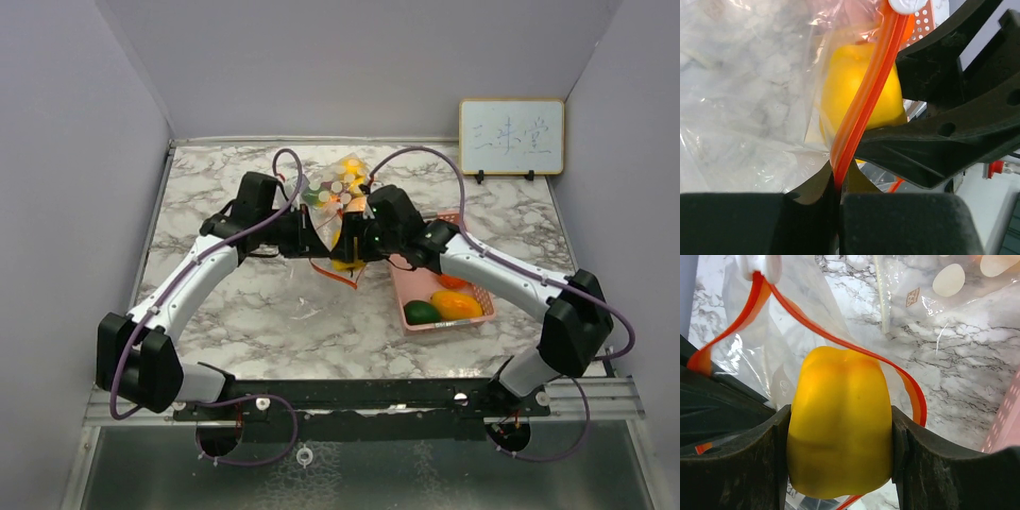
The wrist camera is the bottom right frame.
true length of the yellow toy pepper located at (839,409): 8.6 cm.
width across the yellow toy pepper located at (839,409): 5.5 cm.
